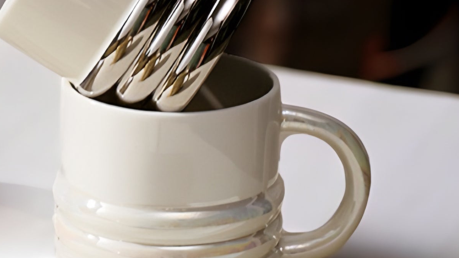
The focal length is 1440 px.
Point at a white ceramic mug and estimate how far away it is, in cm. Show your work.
Position in the image: (192, 190)
Opposite edges: (54, 218), (368, 160)
Apparent size = √((368 - 54)² + (218 - 160)²) = 319 px
Physical size ≈ 12.2 cm
Depth = focal length · physical size / apparent size = 1440 · 12.2 / 319 = 55.1 cm
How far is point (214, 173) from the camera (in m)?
0.542
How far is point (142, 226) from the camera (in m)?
0.542
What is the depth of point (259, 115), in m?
0.547
